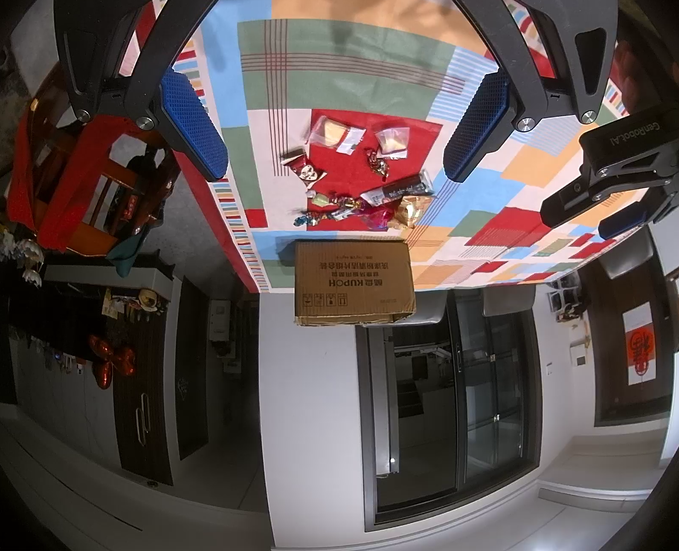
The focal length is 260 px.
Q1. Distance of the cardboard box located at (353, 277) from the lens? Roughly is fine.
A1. Roughly 50 centimeters.

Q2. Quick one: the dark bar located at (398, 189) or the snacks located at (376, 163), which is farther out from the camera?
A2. The dark bar.

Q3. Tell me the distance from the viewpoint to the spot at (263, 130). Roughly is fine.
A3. Roughly 26 centimeters.

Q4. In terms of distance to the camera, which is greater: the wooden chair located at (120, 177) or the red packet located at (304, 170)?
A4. The wooden chair.

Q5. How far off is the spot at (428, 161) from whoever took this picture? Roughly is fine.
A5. Roughly 33 centimeters.

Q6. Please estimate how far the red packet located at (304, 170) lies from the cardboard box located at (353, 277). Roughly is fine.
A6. Roughly 24 centimeters.

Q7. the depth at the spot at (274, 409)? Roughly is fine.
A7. Roughly 139 centimeters.

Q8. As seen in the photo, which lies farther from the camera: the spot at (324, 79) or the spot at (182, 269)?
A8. The spot at (182, 269).

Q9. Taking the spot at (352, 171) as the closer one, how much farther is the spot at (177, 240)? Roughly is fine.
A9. Roughly 155 centimeters.

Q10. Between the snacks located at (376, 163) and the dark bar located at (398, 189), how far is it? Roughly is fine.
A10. Roughly 7 centimeters.

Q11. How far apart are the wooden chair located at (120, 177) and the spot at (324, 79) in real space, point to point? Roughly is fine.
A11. Roughly 51 centimeters.

